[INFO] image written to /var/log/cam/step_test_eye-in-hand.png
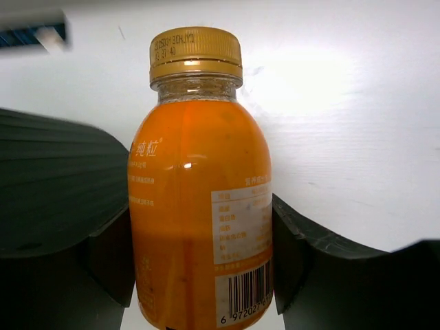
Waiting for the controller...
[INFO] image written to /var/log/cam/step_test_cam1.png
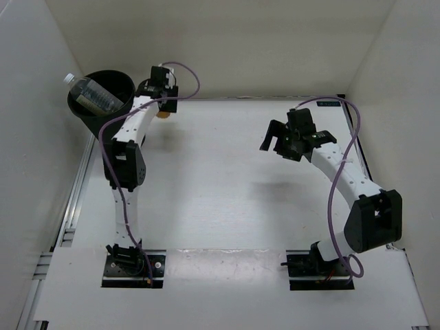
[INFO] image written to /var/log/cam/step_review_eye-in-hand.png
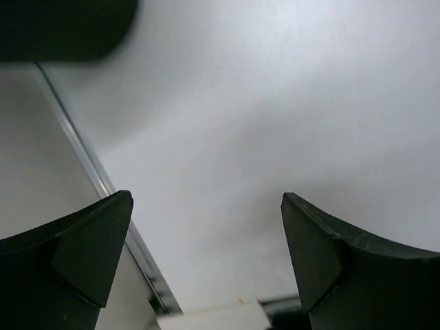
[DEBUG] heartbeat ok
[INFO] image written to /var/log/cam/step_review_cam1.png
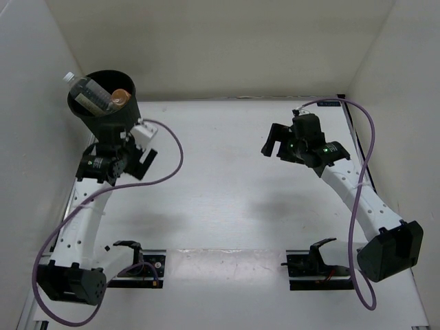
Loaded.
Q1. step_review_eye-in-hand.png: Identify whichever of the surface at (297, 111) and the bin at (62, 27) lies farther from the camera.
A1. surface at (297, 111)

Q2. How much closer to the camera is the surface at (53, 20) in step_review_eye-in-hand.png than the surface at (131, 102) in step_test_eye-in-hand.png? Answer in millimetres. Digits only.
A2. 117

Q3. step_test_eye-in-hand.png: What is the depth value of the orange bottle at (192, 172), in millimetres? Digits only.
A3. 88

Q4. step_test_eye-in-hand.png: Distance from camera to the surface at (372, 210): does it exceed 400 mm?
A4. no

